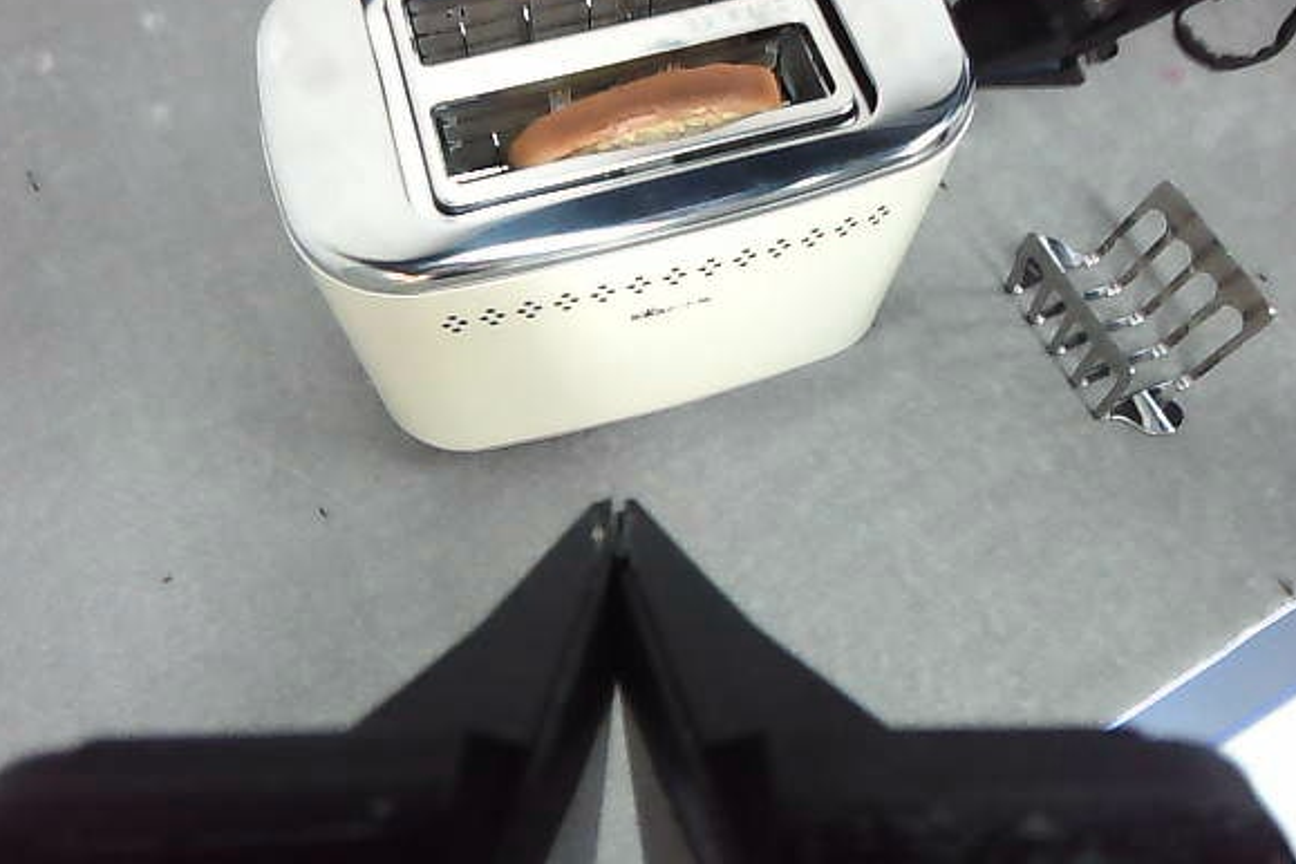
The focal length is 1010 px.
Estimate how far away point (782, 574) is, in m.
0.457
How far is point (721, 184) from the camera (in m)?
0.334
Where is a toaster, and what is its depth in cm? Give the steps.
Position in the image: (580, 292)
Edge pixels: (289, 233), (967, 64)
Size in the image = sqrt((967 - 289)^2 + (233 - 64)^2) = 699 px
Actual size ≈ 23.8 cm
Distance = focal length * actual size / size in the image = 1010 * 23.8 / 699 = 34.4 cm
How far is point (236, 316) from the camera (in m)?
0.519
